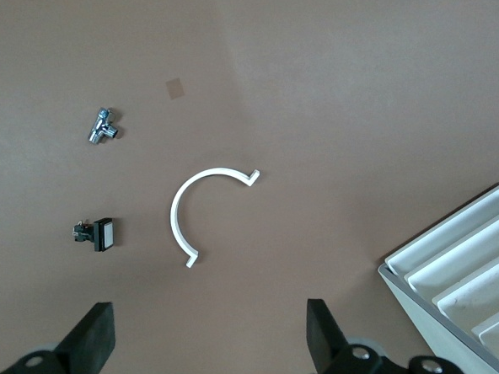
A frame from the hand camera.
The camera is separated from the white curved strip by 0.529 meters.
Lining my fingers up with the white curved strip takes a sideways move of 0.030 meters to the right.
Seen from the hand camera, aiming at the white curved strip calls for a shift up.
